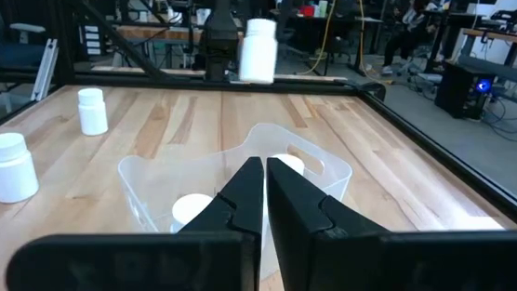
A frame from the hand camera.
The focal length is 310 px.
Suppose this picture is shown in an ordinary, unmirrored preview. Does the white cap located at 5,146 appear on the left or right side of the bottle located at 91,104? Answer: left
Would choosing the bottle located at 91,104 be an error if the request was for whichever of the bottle located at 91,104 and the white cap located at 5,146 is further left in the image? Answer: yes
